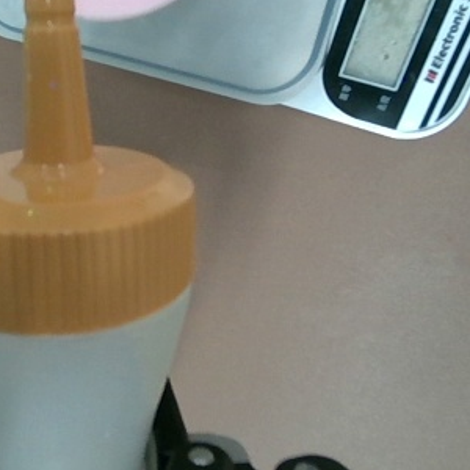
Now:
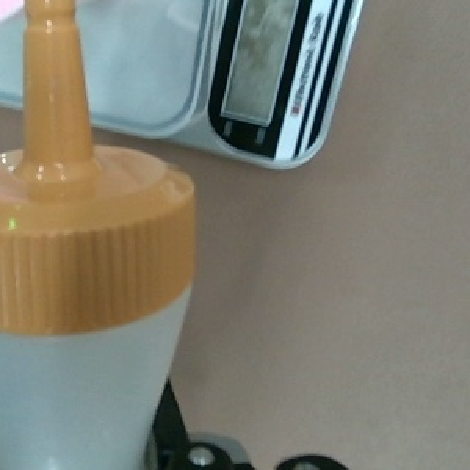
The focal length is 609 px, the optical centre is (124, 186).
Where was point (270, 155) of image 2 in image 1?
[392, 124]
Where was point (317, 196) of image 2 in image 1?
[429, 162]
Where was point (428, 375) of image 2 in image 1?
out of view
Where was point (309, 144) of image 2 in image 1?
[441, 114]
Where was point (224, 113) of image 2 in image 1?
[343, 74]
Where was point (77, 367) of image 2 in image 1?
moved
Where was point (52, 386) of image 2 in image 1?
moved
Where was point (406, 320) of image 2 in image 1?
out of view
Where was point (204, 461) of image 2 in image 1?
on the gripper
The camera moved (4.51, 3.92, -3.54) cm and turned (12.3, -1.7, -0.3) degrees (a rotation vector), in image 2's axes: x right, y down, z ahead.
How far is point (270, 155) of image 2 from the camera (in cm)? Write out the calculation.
Same point in image 1: (392, 124)
Lens distortion: small
Corrected for the turn = (392, 124) rotated by (-12.3, 1.7, 0.3) degrees = (414, 257)
Disparity in x = 414 - 270 = 144 px
Pixels from centre = 414 - 124 = 290 px
Depth = (focal length * move right - pixels from centre * move ahead) / disparity = (609 * 4.51 - 290 * (-3.54)) / 144 = (2746.59 - (-1026.6)) / 144 = 3773.19 / 144 = 26.2 cm
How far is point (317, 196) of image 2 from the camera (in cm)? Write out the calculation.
Same point in image 1: (429, 162)
Lens distortion: small
Corrected for the turn = (429, 162) rotated by (-12.3, 1.7, 0.3) degrees = (457, 296)
Disparity in x = 457 - 317 = 140 px
Pixels from centre = 457 - 124 = 333 px
Depth = (focal length * move right - pixels from centre * move ahead) / disparity = (609 * 4.51 - 333 * (-3.54)) / 140 = (2746.59 - (-1178.82)) / 140 = 3925.41 / 140 = 28.0 cm
